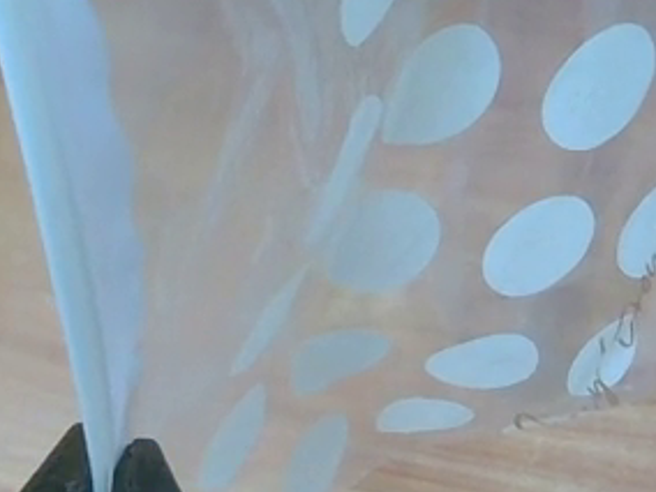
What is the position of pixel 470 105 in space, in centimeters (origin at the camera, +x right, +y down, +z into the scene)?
(4.6, -4.7, 35.6)

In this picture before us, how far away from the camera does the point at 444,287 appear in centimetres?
34.7

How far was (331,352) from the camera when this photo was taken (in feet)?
1.104

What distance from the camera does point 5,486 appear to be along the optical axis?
1.217 feet

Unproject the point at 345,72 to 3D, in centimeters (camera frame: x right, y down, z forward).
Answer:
(0.4, -5.9, 35.3)

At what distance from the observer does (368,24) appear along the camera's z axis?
35.5 cm

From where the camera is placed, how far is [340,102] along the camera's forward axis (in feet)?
1.152

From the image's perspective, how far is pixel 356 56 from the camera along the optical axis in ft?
1.161

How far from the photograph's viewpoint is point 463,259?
349 millimetres

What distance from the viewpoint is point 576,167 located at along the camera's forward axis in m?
0.354

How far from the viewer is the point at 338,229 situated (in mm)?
341

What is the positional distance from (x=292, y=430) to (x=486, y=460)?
0.228 feet

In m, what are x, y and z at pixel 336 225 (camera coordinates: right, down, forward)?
(0.001, -0.007, 0.341)

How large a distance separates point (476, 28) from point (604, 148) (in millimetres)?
58
